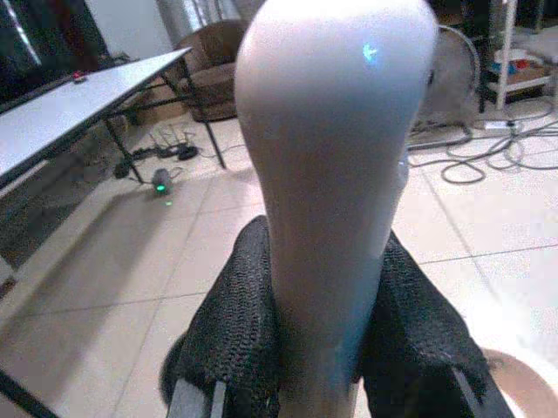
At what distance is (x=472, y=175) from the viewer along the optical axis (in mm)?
1310

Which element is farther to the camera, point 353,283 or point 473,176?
point 473,176

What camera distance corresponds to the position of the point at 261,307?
64 mm

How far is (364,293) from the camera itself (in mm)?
61

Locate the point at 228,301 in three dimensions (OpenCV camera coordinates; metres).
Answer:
(-0.009, 0.016, 0.063)

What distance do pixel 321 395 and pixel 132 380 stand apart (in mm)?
1058

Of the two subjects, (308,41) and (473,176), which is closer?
(308,41)

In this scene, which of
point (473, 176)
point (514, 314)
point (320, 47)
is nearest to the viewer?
point (320, 47)

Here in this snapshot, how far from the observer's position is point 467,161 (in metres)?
1.39

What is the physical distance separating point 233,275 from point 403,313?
0.03 metres

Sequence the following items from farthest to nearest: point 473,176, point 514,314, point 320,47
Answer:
point 473,176 > point 514,314 > point 320,47

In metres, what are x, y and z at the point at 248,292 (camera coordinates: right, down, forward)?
(-0.006, 0.015, 0.065)

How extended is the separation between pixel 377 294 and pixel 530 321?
98.0 centimetres

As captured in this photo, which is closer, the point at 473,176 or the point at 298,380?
the point at 298,380

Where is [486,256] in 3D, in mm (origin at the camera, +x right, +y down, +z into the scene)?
(576, 129, 1002)

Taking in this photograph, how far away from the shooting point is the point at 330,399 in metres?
0.07

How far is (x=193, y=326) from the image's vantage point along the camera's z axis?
0.212 ft

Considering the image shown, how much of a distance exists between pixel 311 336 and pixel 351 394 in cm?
2.6

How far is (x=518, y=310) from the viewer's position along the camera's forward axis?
0.86 meters

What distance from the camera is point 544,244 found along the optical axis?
0.99m

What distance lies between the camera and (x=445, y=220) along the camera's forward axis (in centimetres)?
115.2

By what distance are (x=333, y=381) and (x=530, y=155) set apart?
157.5cm
